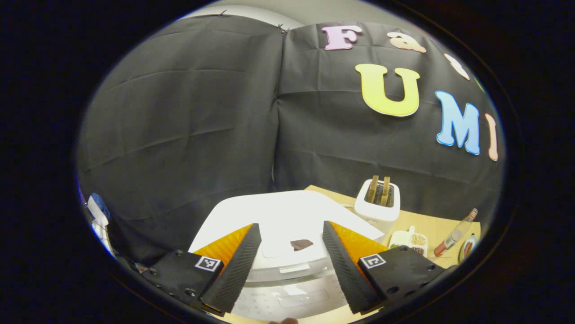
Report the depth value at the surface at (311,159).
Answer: 832 millimetres
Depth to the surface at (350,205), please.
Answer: 615 millimetres
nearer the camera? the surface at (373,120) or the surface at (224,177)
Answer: the surface at (373,120)
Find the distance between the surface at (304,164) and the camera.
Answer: 873 millimetres
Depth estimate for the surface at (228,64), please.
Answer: 562 millimetres
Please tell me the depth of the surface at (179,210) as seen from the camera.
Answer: 613 millimetres
